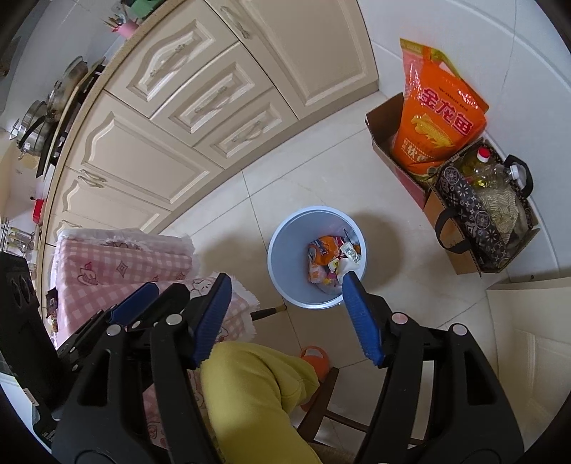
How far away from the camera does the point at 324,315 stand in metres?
0.704

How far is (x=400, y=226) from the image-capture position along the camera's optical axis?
2.230 feet

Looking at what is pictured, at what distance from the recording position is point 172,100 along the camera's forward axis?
1.909 ft

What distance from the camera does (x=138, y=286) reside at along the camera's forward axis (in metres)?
0.288

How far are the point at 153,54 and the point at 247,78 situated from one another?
329 millimetres

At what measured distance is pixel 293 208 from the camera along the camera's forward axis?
87.3cm

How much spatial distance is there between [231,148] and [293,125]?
28.2 cm

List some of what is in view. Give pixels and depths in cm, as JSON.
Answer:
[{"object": "yellow-trousered leg", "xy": [250, 393], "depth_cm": 24.2}]

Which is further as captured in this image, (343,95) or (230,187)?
(230,187)

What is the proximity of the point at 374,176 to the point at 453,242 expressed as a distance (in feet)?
1.493

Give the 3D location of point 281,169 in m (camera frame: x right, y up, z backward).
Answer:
(-0.025, 0.222, -0.948)

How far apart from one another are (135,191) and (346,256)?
95.4cm

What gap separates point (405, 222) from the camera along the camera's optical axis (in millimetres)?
674

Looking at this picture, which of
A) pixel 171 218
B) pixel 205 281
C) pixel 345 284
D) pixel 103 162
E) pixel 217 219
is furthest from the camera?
pixel 171 218

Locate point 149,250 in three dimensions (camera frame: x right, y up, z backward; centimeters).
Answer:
(-29.0, -6.4, -39.6)

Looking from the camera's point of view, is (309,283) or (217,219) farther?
(217,219)

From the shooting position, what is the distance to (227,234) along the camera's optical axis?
98.3 cm

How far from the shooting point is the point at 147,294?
0.529 feet
